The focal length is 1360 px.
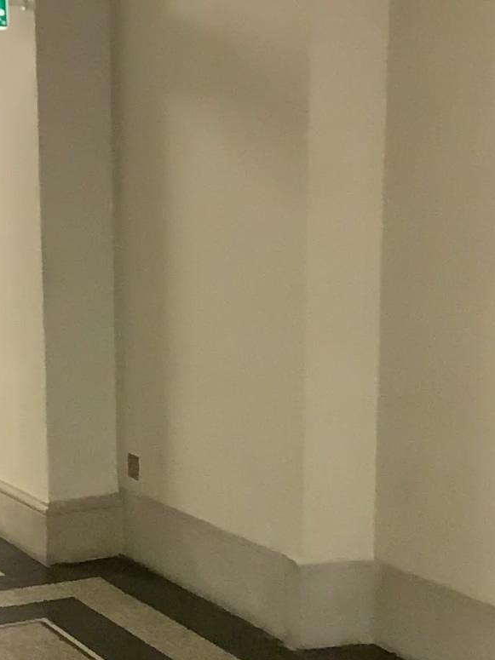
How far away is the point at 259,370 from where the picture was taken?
15.3ft

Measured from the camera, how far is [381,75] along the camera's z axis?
176 inches

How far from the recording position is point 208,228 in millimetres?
4980

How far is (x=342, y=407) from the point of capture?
15.0ft

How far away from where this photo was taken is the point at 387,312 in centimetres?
452

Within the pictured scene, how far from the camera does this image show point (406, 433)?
14.6 ft
